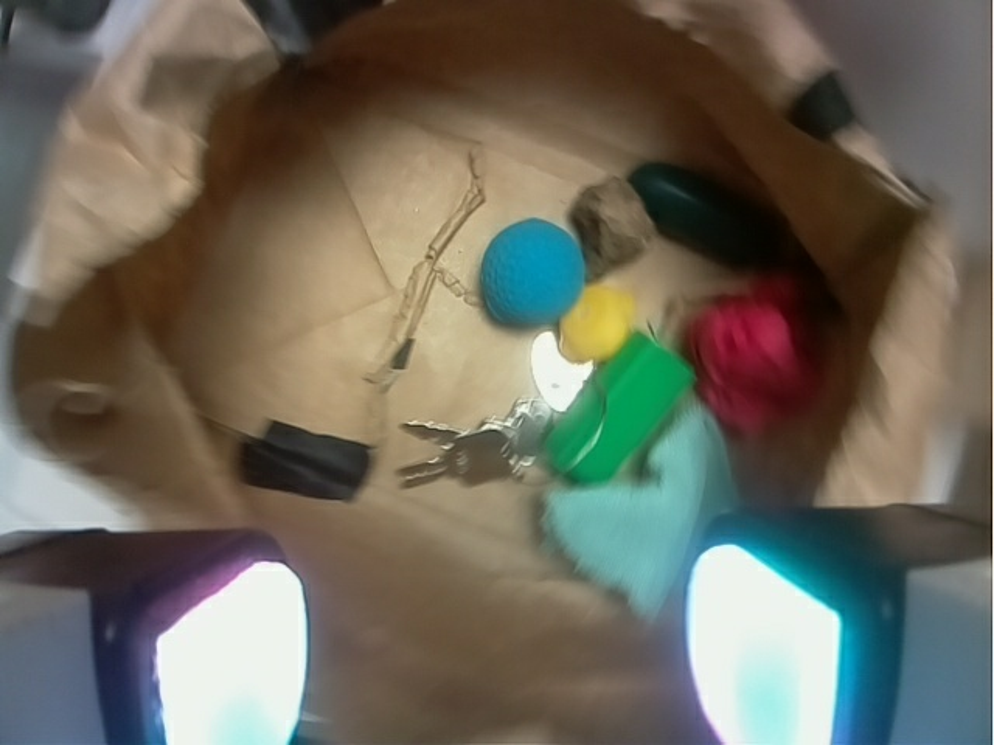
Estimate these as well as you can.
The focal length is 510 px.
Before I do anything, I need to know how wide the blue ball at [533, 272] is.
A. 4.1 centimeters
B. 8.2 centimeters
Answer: A
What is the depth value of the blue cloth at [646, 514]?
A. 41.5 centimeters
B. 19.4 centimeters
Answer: B
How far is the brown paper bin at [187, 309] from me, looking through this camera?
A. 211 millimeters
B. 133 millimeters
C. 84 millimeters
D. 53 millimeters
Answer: A
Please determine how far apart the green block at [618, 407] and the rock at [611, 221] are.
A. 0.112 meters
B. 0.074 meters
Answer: B
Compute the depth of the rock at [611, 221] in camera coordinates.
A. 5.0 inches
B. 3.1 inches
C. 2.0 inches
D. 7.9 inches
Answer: D
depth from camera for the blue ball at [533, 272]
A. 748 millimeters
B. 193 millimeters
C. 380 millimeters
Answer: B
